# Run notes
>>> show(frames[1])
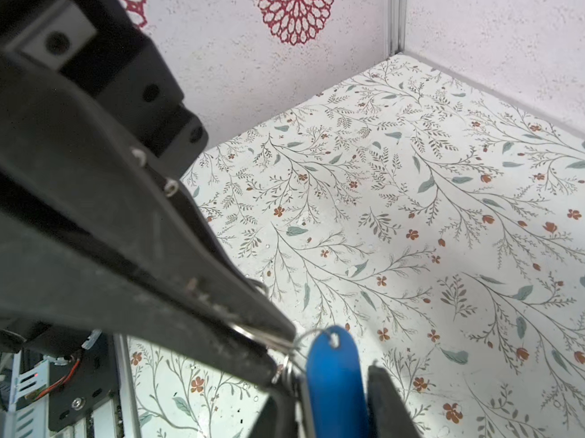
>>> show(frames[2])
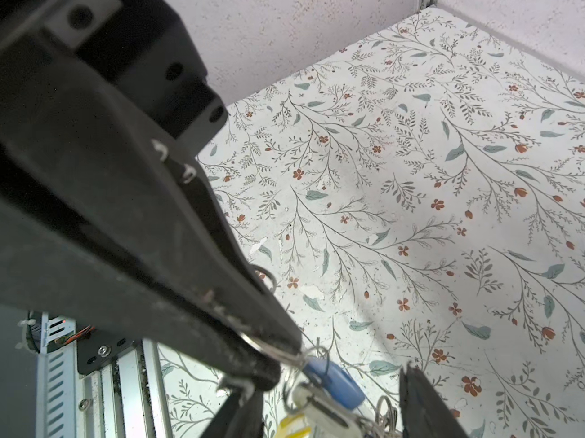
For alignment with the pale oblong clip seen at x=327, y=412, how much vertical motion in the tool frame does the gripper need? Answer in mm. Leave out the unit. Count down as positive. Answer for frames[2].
7
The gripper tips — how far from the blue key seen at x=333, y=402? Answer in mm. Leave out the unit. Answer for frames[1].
15
